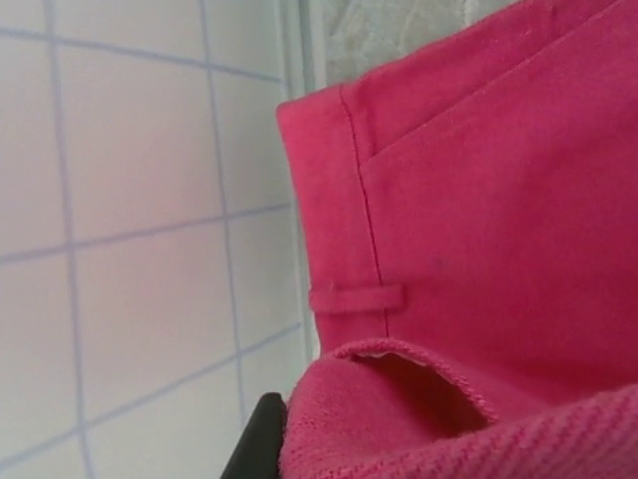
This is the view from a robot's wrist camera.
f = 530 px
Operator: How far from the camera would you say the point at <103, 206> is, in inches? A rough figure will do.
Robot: 10 in
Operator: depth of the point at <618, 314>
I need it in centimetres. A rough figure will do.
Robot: 21 cm
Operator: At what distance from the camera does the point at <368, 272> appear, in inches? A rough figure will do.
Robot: 10 in
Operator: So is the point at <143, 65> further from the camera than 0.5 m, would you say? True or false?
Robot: False
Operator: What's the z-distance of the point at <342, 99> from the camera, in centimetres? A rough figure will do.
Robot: 26 cm
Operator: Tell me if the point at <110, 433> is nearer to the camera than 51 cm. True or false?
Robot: True
